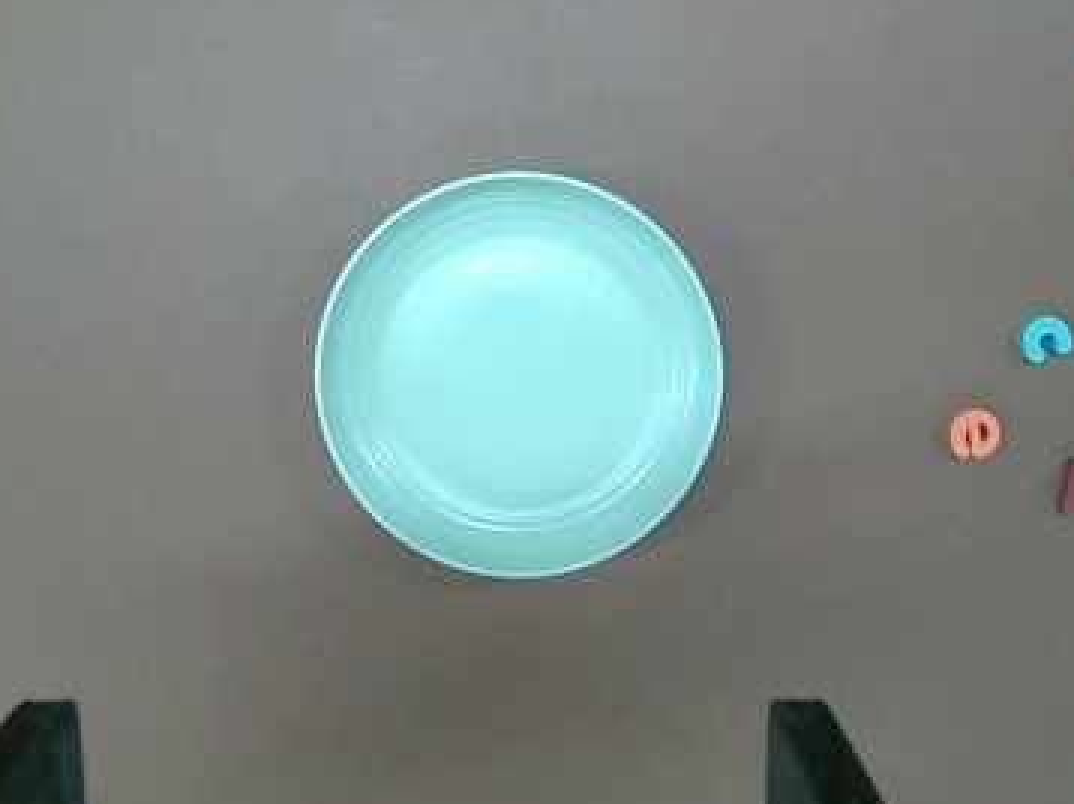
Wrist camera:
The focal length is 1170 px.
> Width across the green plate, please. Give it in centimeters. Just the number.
19.7
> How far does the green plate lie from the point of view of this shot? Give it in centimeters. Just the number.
58.0
